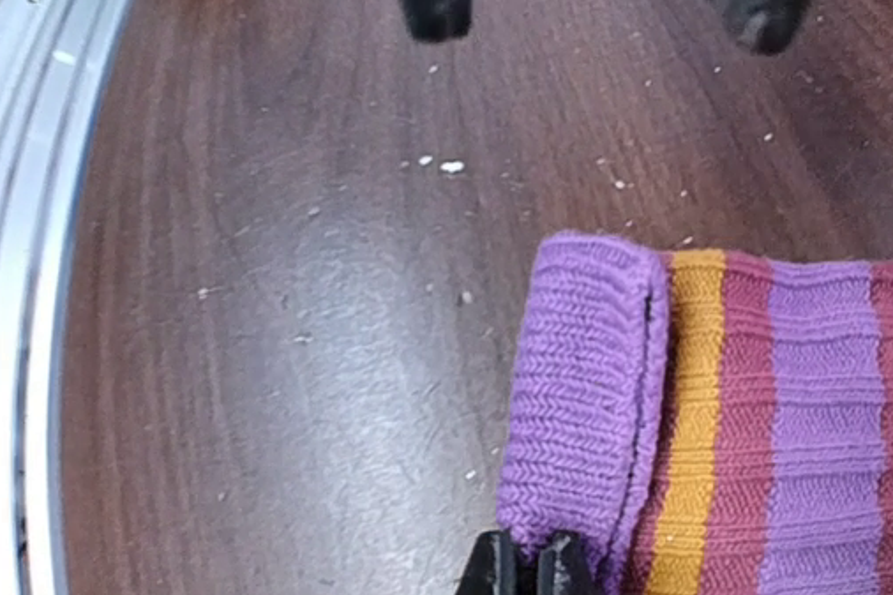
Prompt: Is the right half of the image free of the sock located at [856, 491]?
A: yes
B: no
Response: B

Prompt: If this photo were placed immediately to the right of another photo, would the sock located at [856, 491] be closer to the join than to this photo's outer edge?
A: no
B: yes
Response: A

